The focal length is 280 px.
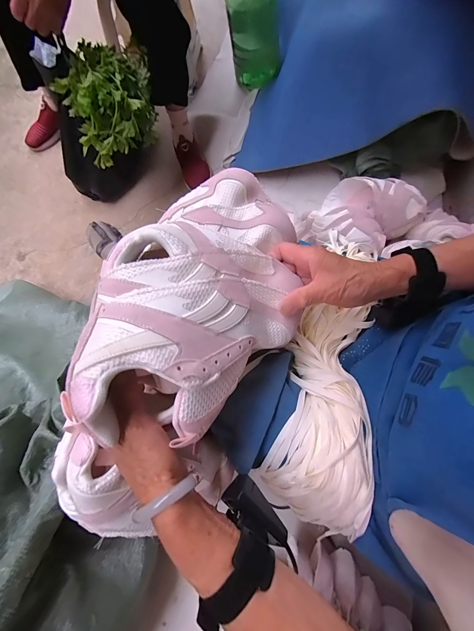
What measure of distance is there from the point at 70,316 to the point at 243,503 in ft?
1.726

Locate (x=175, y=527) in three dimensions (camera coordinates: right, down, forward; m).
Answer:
(-0.047, 0.162, 0.214)

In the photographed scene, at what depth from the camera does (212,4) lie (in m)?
1.210

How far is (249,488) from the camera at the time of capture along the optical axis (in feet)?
0.942

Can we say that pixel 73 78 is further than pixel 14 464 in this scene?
Yes

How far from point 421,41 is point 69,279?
1209mm

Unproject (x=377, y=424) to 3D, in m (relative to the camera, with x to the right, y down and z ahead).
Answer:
(0.156, 0.120, 0.311)

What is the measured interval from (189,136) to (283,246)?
743 mm

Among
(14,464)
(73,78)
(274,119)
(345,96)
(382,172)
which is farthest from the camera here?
(274,119)

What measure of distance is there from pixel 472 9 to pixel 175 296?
105.8 centimetres

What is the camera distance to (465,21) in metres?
0.704

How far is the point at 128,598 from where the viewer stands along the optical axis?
1.573ft

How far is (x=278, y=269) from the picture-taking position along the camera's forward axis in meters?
0.318

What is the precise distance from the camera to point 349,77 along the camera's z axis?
3.293 feet

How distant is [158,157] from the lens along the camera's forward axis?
0.867m

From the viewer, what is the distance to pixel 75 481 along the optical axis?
0.263 meters

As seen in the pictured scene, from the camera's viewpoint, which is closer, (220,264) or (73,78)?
(220,264)

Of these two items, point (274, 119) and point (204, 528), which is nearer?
point (204, 528)

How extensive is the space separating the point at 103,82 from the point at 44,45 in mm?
219

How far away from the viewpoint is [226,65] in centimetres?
114.4

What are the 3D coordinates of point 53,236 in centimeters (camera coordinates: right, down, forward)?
(-57.5, -24.7, 88.2)

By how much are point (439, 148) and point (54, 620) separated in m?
1.252

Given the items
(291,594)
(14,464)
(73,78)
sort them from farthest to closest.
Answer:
1. (73,78)
2. (14,464)
3. (291,594)
